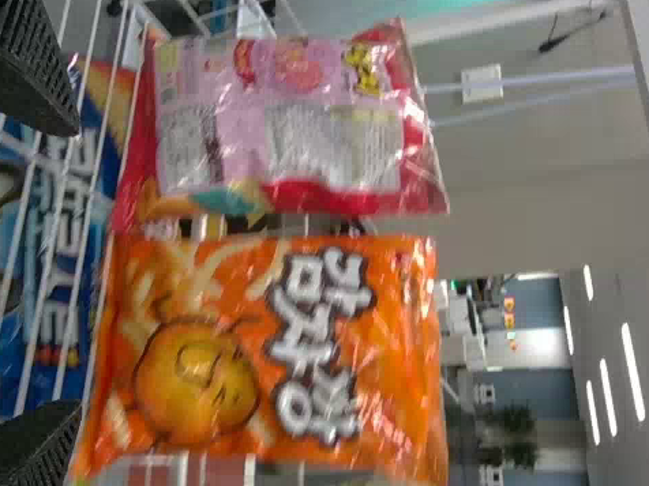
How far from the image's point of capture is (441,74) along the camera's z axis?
179.7 cm

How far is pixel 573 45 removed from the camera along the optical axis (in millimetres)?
1635

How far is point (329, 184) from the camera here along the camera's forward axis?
38.1 cm

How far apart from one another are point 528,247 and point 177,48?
1.79m

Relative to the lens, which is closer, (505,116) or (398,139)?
(398,139)

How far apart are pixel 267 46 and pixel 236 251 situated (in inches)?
5.94

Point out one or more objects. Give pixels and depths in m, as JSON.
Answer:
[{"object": "orange bag", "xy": [266, 357], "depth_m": 0.316}]

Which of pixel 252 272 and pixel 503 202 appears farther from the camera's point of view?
pixel 503 202

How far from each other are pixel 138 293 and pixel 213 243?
0.06 m

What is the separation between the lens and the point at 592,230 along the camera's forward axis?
1.83m

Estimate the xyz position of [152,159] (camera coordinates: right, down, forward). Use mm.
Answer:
(-116, -56, 357)

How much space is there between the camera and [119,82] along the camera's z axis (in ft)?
1.34

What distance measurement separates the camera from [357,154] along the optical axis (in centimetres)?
38.6

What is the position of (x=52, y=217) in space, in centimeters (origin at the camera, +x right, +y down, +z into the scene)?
(-19.1, -1.8, 36.6)

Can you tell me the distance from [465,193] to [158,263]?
142.3cm

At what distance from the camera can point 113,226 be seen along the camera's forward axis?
35.0cm

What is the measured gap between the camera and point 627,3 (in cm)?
40.7
